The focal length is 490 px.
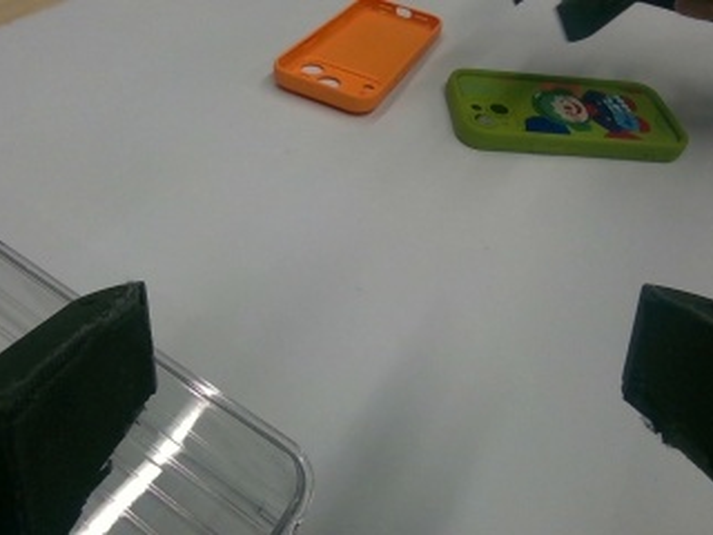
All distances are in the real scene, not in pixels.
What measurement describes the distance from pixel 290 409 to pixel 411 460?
5.0 cm

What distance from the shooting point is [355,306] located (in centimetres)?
22.2

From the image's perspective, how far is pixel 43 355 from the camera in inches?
2.33

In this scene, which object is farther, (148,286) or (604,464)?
(148,286)

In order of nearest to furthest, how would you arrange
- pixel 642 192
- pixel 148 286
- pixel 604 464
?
1. pixel 604 464
2. pixel 148 286
3. pixel 642 192

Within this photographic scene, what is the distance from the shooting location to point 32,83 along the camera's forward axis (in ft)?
0.98

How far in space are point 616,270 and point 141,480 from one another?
0.24 metres

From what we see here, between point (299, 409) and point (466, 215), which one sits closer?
point (299, 409)

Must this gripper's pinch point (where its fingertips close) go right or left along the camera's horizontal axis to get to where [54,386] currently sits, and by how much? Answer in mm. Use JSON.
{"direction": "left", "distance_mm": 44}

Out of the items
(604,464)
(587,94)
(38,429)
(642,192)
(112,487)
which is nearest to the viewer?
(38,429)

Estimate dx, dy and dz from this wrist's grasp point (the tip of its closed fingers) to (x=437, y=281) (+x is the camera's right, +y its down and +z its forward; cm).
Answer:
(3.2, 0.0, 12.2)

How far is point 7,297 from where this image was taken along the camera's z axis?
20.5 cm

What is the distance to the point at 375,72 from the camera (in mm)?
345

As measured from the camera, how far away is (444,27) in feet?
1.31

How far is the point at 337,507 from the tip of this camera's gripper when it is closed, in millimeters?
96

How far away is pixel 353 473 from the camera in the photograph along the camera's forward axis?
6.98 inches

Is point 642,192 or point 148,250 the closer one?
point 148,250

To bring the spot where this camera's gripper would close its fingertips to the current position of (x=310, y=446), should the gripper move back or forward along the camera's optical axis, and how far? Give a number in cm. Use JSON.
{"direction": "forward", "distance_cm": 6.8}

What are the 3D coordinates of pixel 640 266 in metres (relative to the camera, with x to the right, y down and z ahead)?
(0.150, -0.001, 0.257)

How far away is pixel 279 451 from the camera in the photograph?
0.18 meters

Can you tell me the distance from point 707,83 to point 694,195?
15.2 cm

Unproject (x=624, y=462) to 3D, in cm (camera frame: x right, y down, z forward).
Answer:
(10.6, 7.7, 19.2)

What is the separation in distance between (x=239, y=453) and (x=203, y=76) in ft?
0.82

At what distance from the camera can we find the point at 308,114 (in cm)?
30.7

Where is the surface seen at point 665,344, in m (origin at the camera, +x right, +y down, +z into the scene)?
(0.051, 0.013, 0.081)

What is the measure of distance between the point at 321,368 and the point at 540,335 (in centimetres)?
10.2

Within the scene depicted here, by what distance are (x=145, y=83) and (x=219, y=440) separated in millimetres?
242
